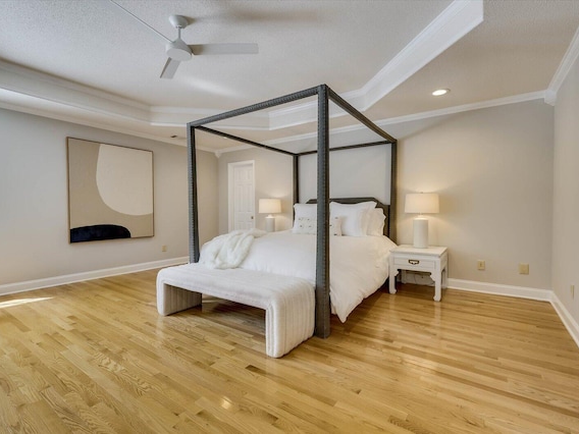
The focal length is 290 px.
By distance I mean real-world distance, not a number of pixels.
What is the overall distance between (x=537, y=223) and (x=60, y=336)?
494 cm

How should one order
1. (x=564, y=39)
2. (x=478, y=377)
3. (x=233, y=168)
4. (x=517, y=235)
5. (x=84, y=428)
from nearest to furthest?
(x=84, y=428) → (x=478, y=377) → (x=564, y=39) → (x=517, y=235) → (x=233, y=168)

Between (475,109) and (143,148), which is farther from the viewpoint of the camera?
(143,148)

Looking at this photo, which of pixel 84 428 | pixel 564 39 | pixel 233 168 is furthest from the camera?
pixel 233 168

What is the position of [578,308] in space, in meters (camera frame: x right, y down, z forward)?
(2.28, 0.72, 2.31)

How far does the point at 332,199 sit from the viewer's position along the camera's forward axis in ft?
15.2

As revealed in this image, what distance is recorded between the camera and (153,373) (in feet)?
6.09

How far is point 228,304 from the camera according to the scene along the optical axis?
3.25 metres

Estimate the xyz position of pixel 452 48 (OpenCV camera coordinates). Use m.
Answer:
(1.29, -1.35, 2.31)

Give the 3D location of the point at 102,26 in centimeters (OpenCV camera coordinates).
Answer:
(-157, -159, 237)

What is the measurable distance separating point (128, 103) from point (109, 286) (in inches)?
103

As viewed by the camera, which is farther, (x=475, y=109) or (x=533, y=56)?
(x=475, y=109)

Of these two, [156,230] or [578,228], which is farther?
[156,230]

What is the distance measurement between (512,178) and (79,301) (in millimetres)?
5311

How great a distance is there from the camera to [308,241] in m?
3.23

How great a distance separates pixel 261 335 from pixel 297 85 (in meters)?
2.92

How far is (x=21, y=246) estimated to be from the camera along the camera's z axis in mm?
3711

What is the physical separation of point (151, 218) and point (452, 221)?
481 centimetres

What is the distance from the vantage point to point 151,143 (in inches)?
202

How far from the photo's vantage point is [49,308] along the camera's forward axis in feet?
10.1

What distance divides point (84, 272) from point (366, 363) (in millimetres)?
4333

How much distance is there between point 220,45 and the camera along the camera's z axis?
85.3 inches

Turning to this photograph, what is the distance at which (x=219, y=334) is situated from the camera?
245cm
